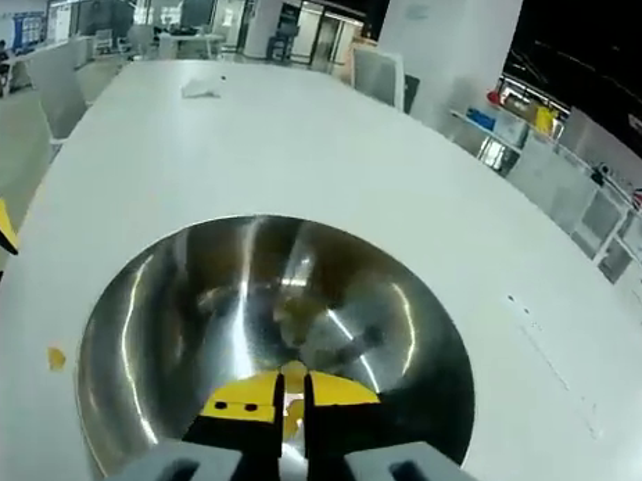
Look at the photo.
(1) Distance of point <415, 137> from the lens, in m?
Solution: 0.86 m
(2) Point <204, 298> and point <365, 81>: which is further from the camera?
Solution: point <365, 81>
(3) what depth is point <506, 43> at
Answer in m.
Solution: 2.26 m
(4) Of point <467, 18> and point <101, 36>, which has the smaller depth?
Solution: point <467, 18>
(5) how about point <445, 169>, is it farther than 2 m from the camera
Solution: no
(6) Between point <365, 81> and point <101, 36>, how far is it, in m?
Solution: 6.47 m
